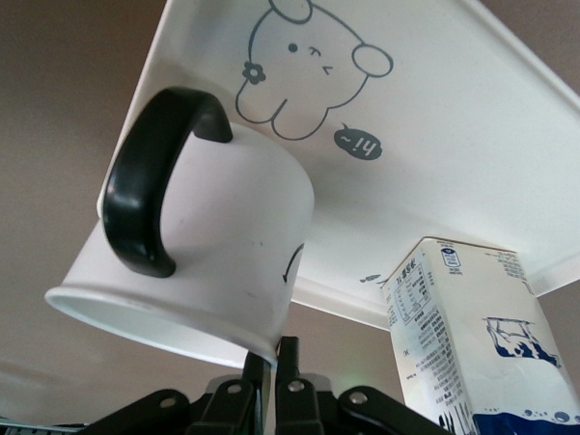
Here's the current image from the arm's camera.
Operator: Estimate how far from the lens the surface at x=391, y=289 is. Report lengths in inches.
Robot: 11.0 in
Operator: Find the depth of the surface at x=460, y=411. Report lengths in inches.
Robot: 7.5 in
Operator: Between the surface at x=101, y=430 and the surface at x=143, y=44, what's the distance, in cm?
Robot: 14.1 cm
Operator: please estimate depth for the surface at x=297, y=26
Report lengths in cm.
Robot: 14.7 cm
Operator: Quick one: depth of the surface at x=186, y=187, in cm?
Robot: 13.6 cm
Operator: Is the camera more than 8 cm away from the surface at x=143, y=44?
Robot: yes
